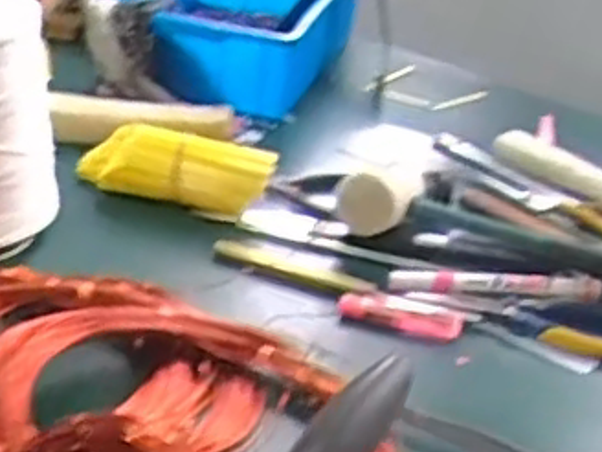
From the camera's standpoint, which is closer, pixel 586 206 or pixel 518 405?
pixel 518 405

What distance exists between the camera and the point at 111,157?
2.570 ft

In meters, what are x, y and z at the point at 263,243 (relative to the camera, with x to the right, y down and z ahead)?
(-0.027, 0.013, 0.742)

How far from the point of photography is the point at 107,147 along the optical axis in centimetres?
78.7

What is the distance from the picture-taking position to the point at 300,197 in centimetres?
82.1

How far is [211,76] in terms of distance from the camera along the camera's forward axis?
953mm

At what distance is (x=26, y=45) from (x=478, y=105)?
1.760 ft

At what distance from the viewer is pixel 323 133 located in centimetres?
98.0

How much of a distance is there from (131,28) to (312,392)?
46.7cm

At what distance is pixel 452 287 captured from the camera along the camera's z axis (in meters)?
0.708

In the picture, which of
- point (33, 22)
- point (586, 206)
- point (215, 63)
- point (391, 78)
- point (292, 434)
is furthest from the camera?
point (391, 78)

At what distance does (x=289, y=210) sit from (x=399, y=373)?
0.434 metres

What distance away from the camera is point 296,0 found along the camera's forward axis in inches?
45.59

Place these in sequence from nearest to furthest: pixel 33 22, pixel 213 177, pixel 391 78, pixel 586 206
pixel 33 22
pixel 213 177
pixel 586 206
pixel 391 78

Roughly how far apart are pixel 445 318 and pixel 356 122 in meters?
0.359

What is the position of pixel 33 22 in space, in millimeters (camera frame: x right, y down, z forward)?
(-177, -135, 674)

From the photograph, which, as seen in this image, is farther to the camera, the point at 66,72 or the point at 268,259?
the point at 66,72

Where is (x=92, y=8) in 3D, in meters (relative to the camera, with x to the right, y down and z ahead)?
(-0.188, -0.196, 0.920)

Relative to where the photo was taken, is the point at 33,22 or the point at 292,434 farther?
the point at 33,22

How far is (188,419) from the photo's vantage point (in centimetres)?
56.7

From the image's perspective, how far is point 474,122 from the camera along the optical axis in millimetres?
1064

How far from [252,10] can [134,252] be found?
53.0 cm

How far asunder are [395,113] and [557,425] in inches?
19.01
